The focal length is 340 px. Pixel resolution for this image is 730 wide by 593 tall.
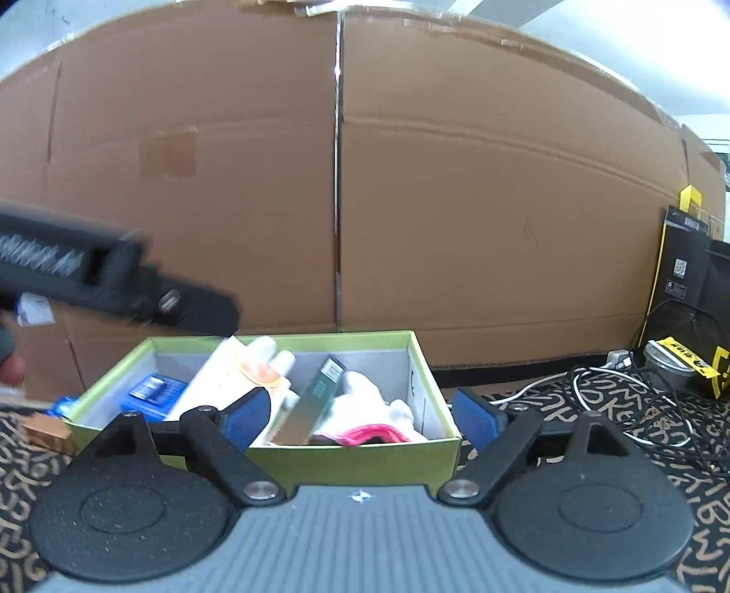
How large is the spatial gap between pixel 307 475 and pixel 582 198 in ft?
1.445

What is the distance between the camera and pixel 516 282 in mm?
382

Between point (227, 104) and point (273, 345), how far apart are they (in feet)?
0.799

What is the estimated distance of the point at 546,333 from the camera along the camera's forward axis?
413mm

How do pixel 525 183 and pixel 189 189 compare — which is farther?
pixel 525 183

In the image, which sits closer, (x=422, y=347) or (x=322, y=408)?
(x=322, y=408)

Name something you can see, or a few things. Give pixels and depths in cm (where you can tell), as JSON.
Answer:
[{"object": "dark teal carton", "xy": [320, 397], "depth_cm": 26.2}, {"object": "pink cuff", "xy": [374, 433], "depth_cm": 18.2}, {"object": "green box", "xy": [356, 461], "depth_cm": 18.1}, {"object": "black-and-yellow case", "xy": [689, 283]}, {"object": "white-and-orange medicine box", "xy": [228, 379], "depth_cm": 24.2}, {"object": "small blue box", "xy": [153, 392], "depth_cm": 23.6}]

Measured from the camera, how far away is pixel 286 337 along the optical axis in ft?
1.047

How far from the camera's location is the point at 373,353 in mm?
334

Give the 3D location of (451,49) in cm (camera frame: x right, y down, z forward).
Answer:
(9.9, -29.3, 28.9)

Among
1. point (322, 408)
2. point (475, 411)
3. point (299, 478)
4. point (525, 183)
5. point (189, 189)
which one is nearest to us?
point (475, 411)

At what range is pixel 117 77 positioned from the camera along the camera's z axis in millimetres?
232

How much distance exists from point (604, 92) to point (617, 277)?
11.15 inches

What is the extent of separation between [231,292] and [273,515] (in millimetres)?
315

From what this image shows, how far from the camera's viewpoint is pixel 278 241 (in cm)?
32.9

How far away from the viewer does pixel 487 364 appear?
1.351 ft

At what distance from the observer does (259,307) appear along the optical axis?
34.5 centimetres

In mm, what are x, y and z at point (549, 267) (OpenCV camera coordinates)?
(236, -55, 382)
